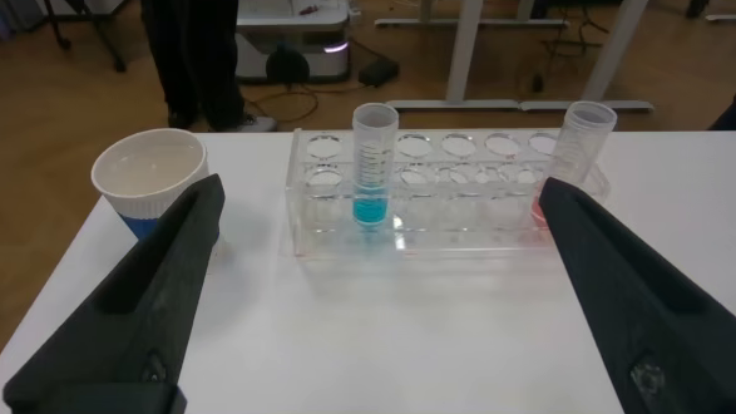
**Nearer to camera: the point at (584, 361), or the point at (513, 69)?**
The point at (584, 361).

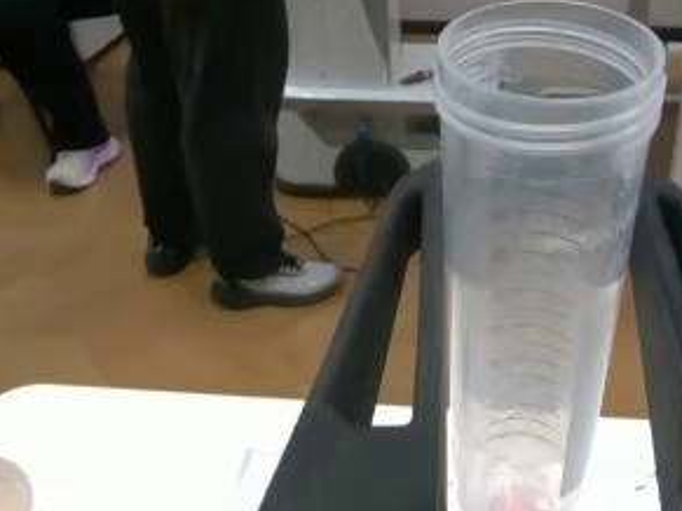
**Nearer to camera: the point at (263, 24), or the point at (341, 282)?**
The point at (263, 24).

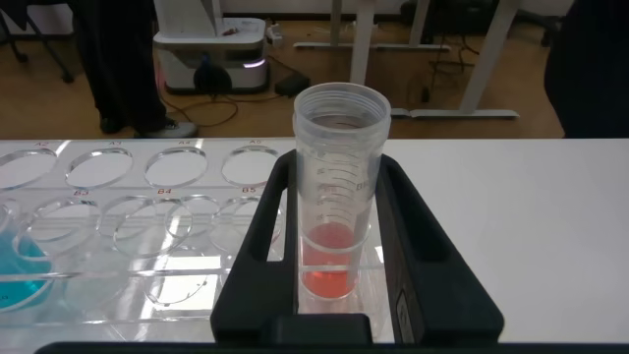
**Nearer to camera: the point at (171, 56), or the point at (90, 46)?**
The point at (90, 46).

